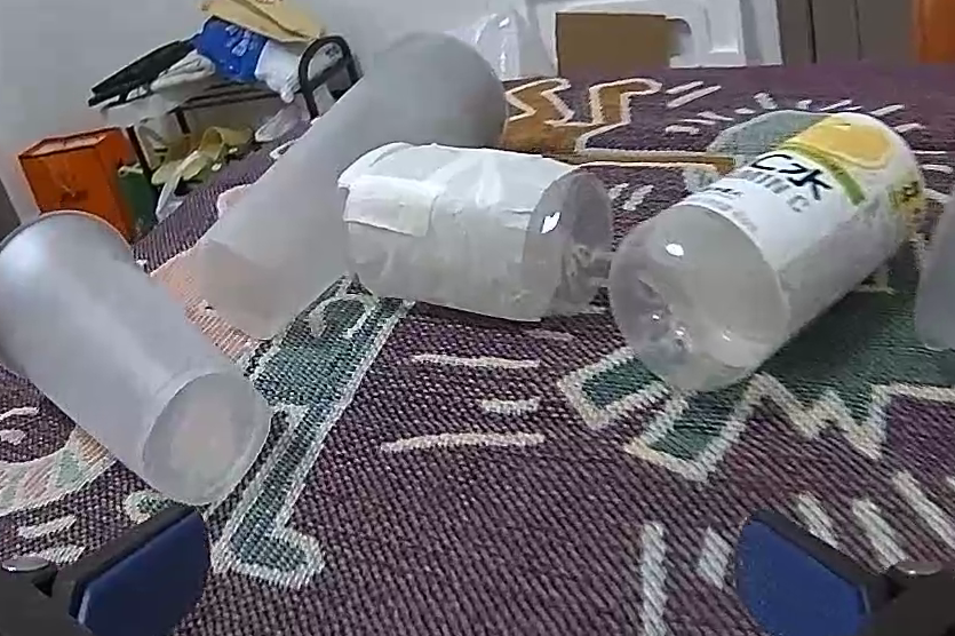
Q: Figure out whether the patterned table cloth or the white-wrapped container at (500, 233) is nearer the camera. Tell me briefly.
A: Going with the patterned table cloth.
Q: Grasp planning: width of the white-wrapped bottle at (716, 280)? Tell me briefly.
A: Probably around 5.5 centimetres.
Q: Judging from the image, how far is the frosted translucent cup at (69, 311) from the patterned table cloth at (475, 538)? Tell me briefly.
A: ~18.6 centimetres
